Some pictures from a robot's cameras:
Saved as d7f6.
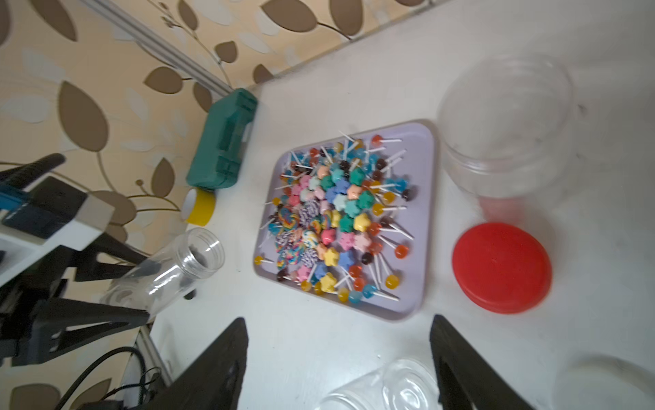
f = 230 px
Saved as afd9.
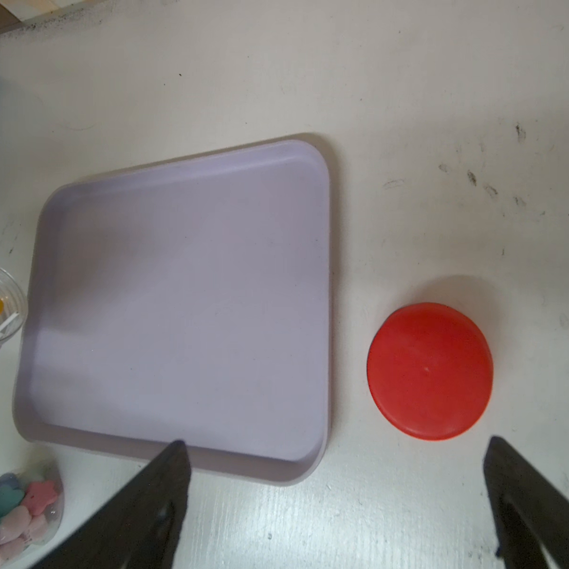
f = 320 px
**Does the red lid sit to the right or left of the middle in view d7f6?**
right

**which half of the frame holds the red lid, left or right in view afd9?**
right

